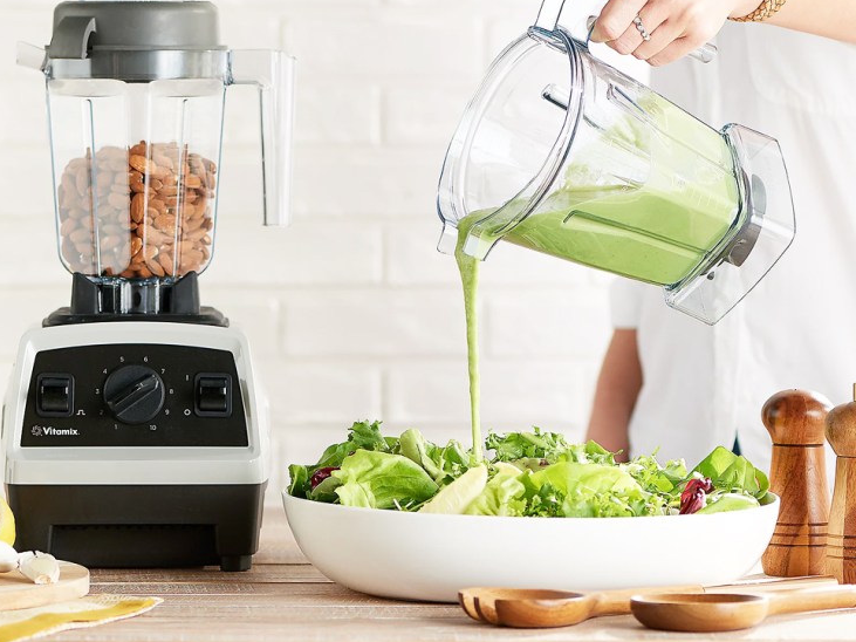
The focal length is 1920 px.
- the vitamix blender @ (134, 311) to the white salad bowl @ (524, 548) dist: 1.4 ft
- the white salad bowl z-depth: 4.3 ft
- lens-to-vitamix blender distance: 5.2 ft
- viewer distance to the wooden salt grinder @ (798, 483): 4.8 ft
